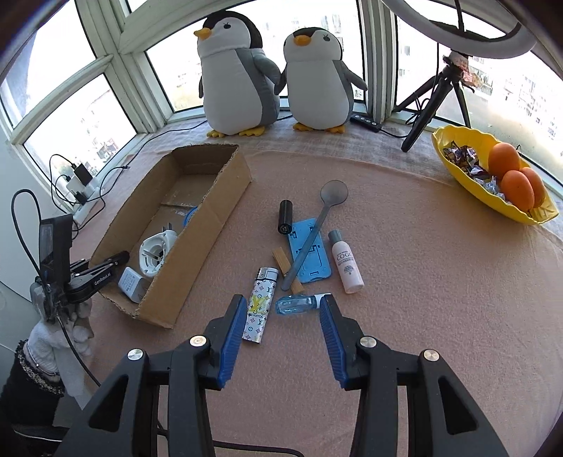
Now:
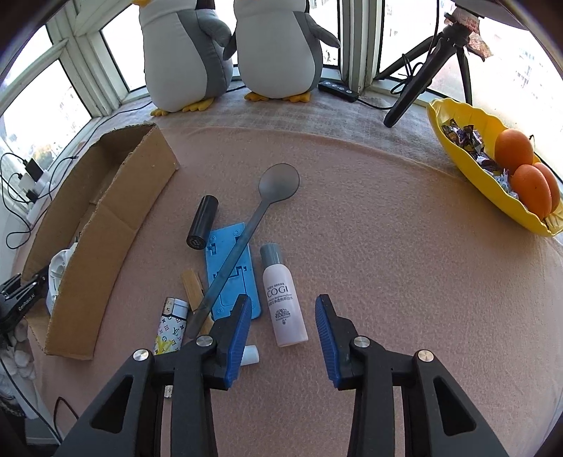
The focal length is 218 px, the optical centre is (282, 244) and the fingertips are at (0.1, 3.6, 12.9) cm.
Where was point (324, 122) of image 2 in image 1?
[358, 150]
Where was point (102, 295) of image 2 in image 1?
[193, 272]
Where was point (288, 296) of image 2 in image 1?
[351, 258]
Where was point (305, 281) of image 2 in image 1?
[357, 253]
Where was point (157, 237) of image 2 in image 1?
[242, 229]
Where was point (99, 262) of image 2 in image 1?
[197, 245]
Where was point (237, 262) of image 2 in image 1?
[313, 243]
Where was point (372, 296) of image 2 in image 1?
[400, 262]
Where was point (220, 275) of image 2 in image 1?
[303, 250]
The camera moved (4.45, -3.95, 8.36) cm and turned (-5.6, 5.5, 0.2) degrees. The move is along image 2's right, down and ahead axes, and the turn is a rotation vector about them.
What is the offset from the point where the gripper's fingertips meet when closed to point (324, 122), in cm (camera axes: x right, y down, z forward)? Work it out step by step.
Match in image 1: (358, 150)
Lens distortion: too large to triangulate
Depth ≈ 24.3 cm
Right of the camera ≈ 5.4 cm
Down from the camera ≈ -15.6 cm
Offset = (right, down, depth) - fingertips = (5.4, -15.6, 24.3) - (0.1, 3.6, 12.9) = (5.3, -19.2, 11.4) cm
Is that point where the fingertips would close? no
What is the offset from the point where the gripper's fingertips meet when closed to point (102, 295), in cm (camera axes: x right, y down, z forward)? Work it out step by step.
Match in image 1: (193, 272)
Lens distortion: too large to triangulate
Depth ≈ 15.3 cm
Right of the camera ≈ -17.4 cm
Down from the camera ≈ 4.9 cm
Offset = (right, down, depth) - fingertips = (-17.4, 4.9, 15.3) - (0.1, 3.6, 12.9) = (-17.5, 1.3, 2.4) cm
Is that point where the fingertips would close? no
